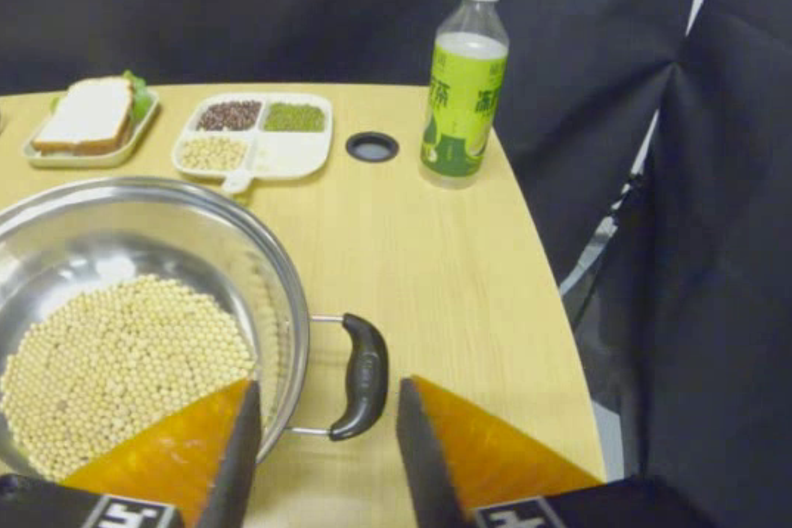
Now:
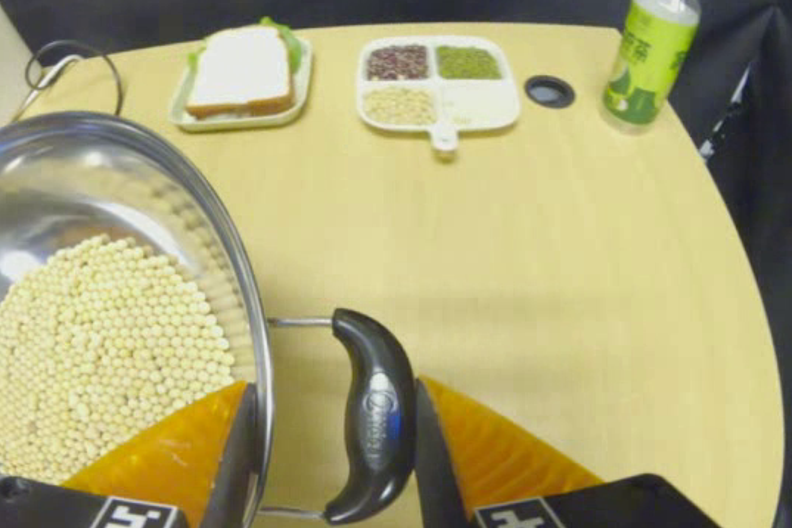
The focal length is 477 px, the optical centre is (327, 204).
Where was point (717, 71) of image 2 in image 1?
[609, 139]
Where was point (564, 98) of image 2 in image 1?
[387, 153]
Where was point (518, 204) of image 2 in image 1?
[293, 247]
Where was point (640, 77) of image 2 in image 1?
[445, 122]
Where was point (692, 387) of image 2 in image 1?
hidden
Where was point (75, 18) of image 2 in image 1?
out of view
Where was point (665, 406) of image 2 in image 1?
hidden
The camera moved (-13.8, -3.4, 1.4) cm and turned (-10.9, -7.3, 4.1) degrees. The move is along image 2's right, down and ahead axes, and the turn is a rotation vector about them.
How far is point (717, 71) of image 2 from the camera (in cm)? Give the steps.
In image 1: (609, 139)
Lens distortion: too large to triangulate
Depth: about 64.9 cm
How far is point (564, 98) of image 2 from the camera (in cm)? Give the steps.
In image 1: (387, 153)
Lens distortion: too large to triangulate
Depth: about 45.2 cm
